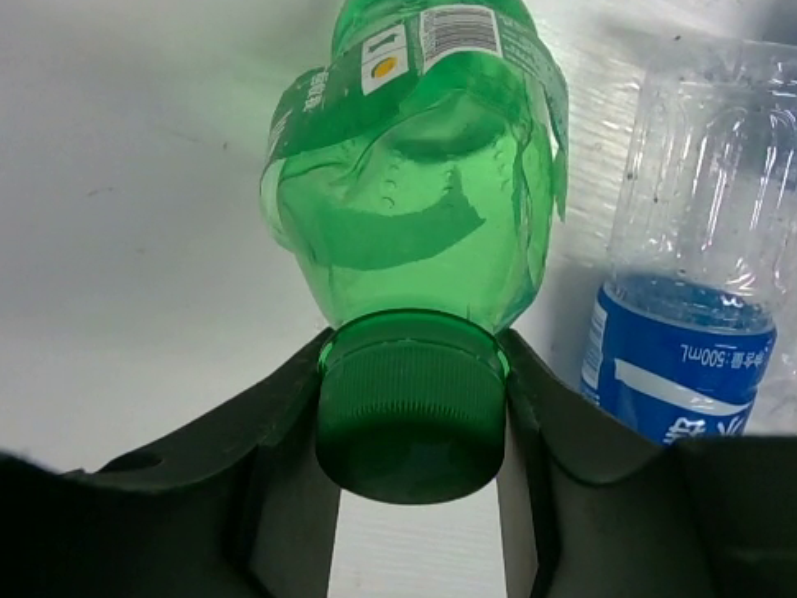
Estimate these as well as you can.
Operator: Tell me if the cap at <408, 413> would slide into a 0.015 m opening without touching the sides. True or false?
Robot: False
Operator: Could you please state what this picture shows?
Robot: The picture shows a black gripper positioned around the capped end of a crumpled green plastic bottle, with a clear bottle bearing a blue label lying to the right.
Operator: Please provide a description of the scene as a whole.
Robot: The scene is a close view of a pale surface on which two plastic bottles are seen. A dented, translucent green bottle lies in the centre with its cap between the dark fingers of a gripper. To its right is a transparent bottle with a blue and white label, partly hidden by the gripper.
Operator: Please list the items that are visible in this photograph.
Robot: A green plastic bottle with a green cap, a clear plastic bottle with a blue label, and a black gripper are visible on a white surface.
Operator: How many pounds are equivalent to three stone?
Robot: Three stone is equivalent to 42 pounds.
